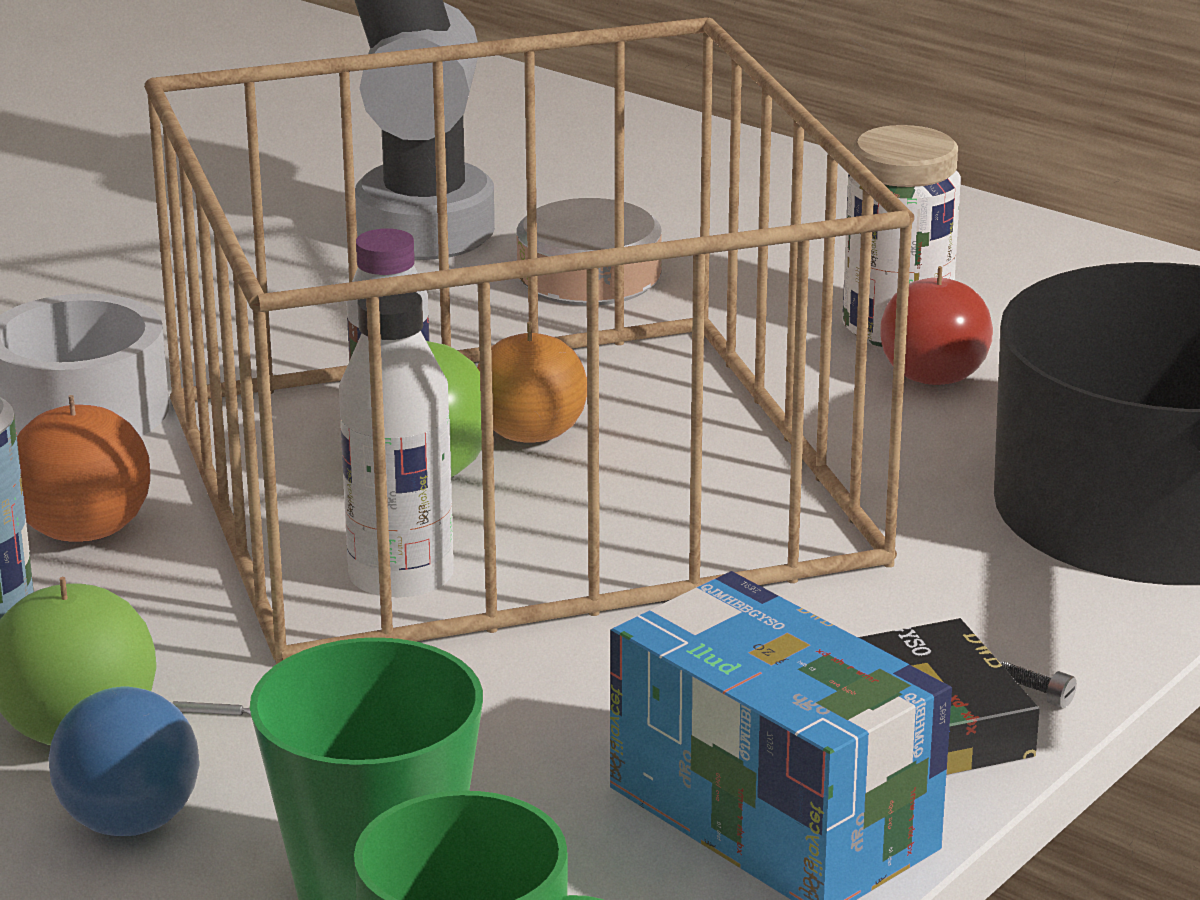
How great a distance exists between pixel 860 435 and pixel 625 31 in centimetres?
27.1

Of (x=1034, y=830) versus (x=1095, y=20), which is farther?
(x=1095, y=20)

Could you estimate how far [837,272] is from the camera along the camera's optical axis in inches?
67.15

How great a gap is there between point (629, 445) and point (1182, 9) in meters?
0.444

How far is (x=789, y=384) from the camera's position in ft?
4.921

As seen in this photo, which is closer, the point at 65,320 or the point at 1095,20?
the point at 65,320

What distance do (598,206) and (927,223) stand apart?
0.224 m

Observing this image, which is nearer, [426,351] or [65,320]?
[426,351]

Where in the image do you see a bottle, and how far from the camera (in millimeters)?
[404, 454], 1340 millimeters

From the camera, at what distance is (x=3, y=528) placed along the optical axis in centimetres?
126.5

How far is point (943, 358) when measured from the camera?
154.3cm

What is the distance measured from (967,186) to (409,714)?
76.7 cm

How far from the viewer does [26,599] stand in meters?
1.251

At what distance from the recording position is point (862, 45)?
183.1 cm

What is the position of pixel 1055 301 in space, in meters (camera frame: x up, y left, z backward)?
(0.076, -0.234, -1.475)

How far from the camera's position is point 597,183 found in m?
1.827

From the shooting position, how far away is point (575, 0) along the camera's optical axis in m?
1.970

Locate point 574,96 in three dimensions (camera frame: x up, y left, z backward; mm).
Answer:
(241, 17, -1963)
